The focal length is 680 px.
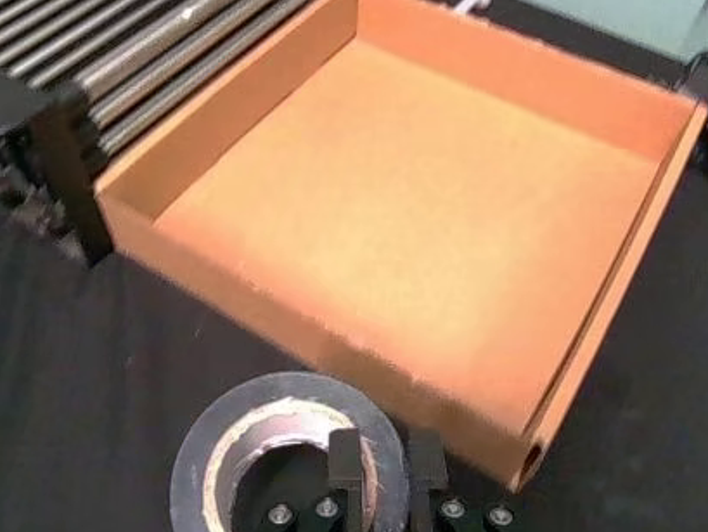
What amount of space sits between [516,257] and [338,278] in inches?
3.17

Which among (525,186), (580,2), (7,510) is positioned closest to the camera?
(7,510)

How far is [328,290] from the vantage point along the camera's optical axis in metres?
0.29

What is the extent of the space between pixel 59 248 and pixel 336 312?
0.416 feet

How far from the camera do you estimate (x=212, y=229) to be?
1.027ft

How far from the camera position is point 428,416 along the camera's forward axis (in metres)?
0.24

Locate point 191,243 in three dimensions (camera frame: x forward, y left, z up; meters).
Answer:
(0.308, 0.073, 0.010)

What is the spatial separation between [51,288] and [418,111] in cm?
20.1

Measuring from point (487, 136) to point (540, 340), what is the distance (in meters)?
0.12

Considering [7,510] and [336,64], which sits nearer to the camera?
[7,510]

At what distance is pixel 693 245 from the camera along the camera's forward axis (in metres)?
0.31

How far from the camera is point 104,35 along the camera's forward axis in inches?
14.95

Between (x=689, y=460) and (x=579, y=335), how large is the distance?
6.0 centimetres

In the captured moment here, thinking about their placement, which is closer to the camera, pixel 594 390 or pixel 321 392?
pixel 321 392

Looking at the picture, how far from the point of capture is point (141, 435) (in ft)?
0.83

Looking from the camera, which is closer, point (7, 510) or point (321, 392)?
point (321, 392)

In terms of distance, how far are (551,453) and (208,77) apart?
0.22 meters

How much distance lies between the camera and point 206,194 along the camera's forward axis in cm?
32.5

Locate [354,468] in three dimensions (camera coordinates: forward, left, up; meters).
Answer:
(0.164, 0.000, -0.048)

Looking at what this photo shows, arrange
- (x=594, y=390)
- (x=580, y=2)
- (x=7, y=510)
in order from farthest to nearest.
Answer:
(x=580, y=2) > (x=594, y=390) > (x=7, y=510)

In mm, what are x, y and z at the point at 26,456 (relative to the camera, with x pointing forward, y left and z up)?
(249, 119, -69)

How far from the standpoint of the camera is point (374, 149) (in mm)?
345

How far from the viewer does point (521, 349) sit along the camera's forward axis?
0.28m
